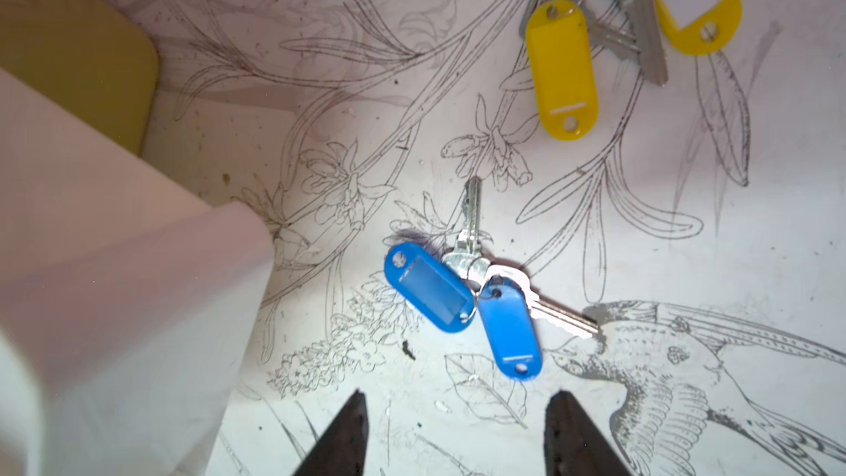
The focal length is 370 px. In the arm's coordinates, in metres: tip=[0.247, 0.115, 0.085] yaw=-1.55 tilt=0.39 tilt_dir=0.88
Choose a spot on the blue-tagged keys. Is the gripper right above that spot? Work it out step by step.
Blue-tagged keys: at (457, 299)
Spot straight below the gripper: (512, 291)
Offset right in the image ≈ -0.026 m
Offset up in the image ≈ -0.007 m
Image right, in the arm's axes = (cos(yaw), sin(yaw)) = (cos(-1.55), sin(-1.55)) = (0.021, -1.000)
Image up, in the arm's axes = (-sin(yaw), cos(yaw)) = (1.000, 0.021)
Move = offset right × image right + offset up × image up = -0.026 × (0.021, -1.000) + (-0.007) × (1.000, 0.021) = (-0.008, 0.026) m
Target = tip + move = (0.247, 0.115) + (-0.008, 0.026) = (0.239, 0.141) m
Length of the move = √((-0.008)² + 0.026²) = 0.027 m
Lined up (within 0.02 m)? 0.027 ≥ 0.02, so no
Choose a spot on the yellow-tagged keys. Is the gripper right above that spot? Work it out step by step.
Yellow-tagged keys: at (562, 61)
Spot straight below the gripper: (512, 291)
Offset right in the image ≈ 0.015 m
Offset up in the image ≈ 0.089 m
Image right, in the arm's axes = (cos(yaw), sin(yaw)) = (cos(-1.55), sin(-1.55)) = (0.021, -1.000)
Image up, in the arm's axes = (-sin(yaw), cos(yaw)) = (1.000, 0.021)
Move = offset right × image right + offset up × image up = 0.015 × (0.021, -1.000) + 0.089 × (1.000, 0.021) = (0.089, -0.013) m
Target = tip + move = (0.247, 0.115) + (0.089, -0.013) = (0.336, 0.102) m
Length of the move = √(0.089² + (-0.013)²) = 0.090 m
Lined up (within 0.02 m)? 0.090 ≥ 0.02, so no
